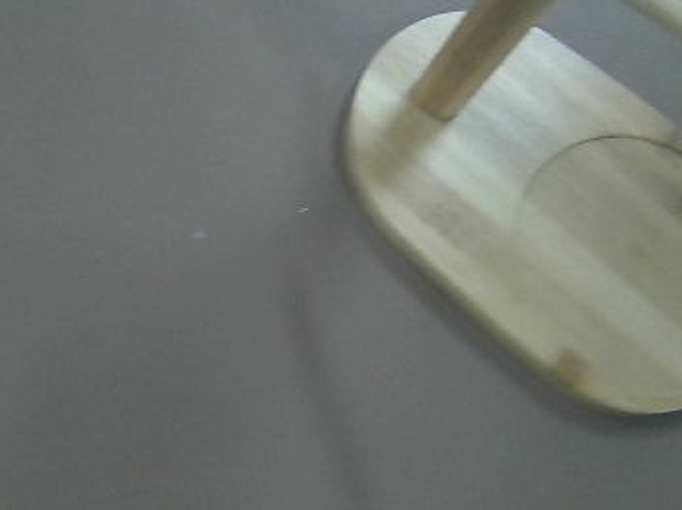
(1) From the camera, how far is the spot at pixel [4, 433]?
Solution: 339 millimetres
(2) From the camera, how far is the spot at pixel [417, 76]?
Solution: 424 millimetres
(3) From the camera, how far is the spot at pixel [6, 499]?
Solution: 332 millimetres
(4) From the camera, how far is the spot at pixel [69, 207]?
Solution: 373 millimetres
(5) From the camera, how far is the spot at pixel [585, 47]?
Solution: 463 millimetres
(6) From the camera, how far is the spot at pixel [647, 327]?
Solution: 416 millimetres
